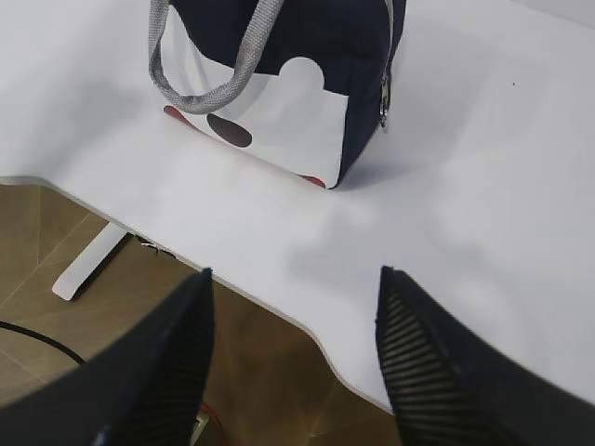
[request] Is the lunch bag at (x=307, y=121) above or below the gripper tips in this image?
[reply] above
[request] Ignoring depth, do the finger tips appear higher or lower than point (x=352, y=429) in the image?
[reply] higher
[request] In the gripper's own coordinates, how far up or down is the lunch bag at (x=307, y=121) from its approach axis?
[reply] 2.9 cm down
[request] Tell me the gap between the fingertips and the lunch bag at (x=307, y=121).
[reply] about 31.3 cm
